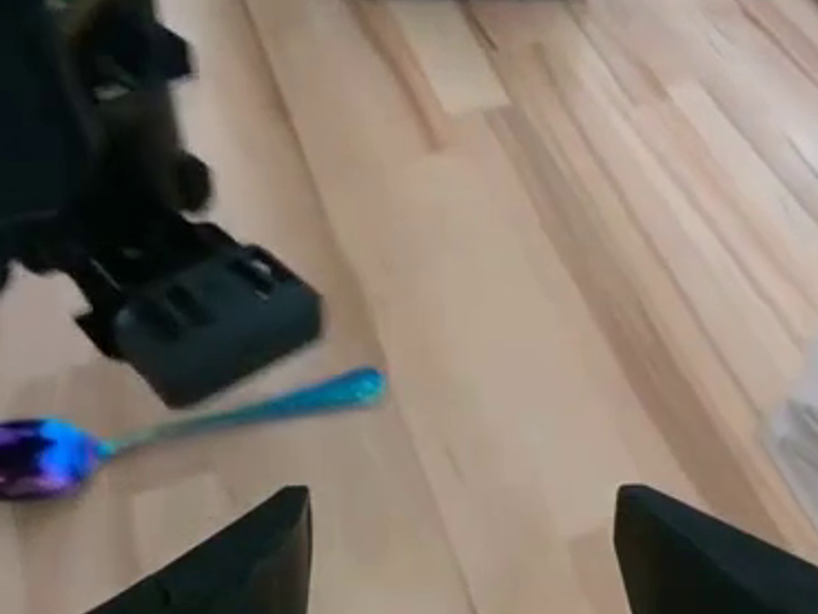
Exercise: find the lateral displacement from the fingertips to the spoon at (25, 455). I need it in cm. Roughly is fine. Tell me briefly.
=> Approximately 18 cm left.
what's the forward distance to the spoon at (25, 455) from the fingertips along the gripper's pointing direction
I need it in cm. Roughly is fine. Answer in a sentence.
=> That'd be 19 cm.
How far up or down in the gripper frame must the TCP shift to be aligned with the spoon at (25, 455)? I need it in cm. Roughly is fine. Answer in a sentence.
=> The gripper should go 8 cm down.
